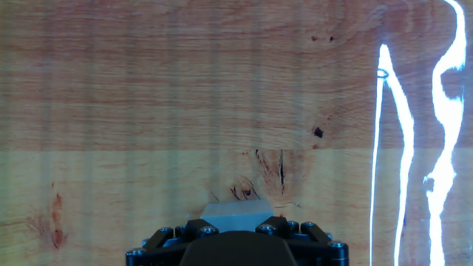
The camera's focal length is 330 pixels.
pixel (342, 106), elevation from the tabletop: 0.000 m.
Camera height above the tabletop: 0.324 m.
